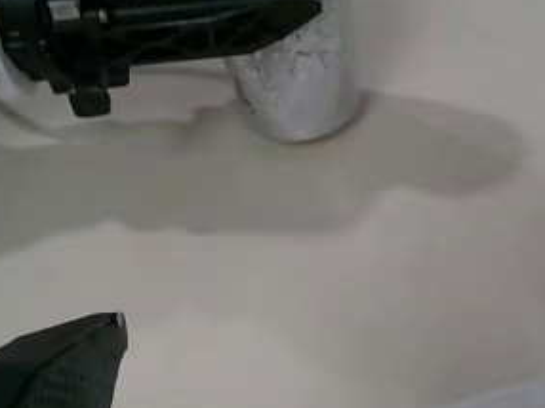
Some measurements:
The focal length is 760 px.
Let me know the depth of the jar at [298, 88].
30.8 cm

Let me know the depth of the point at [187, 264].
29.4 cm

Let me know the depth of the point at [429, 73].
36.6 cm

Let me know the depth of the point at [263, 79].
30.6 cm

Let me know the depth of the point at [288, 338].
26.0 cm

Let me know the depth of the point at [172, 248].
30.1 cm

